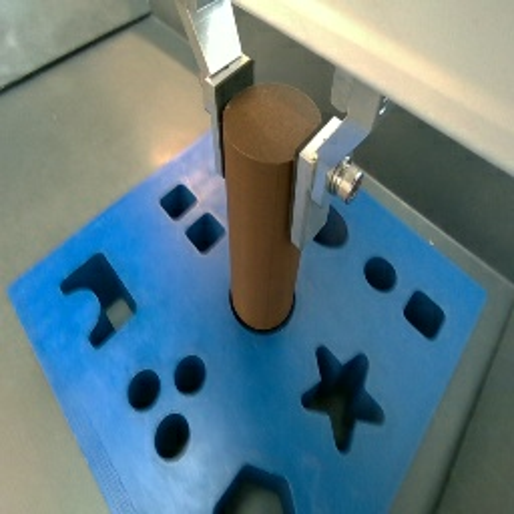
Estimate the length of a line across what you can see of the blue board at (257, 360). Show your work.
Actual span ≈ 25.0 cm
Opposite edges: (43, 261), (422, 436)
Span in pixels = √((422 − 43)² + (436 − 261)²) = 417 px
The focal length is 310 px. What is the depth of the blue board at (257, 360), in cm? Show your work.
Distance from the camera = focal length × actual span / span in pixels = 310 × 25.0 / 417 = 18.6 cm
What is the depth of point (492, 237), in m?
0.27
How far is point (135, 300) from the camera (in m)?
0.20
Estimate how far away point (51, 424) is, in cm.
21.5
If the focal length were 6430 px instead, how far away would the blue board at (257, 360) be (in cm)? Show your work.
Distance from the camera = focal length × actual span / span in pixels = 6430 × 25.0 / 417 = 385.5 cm
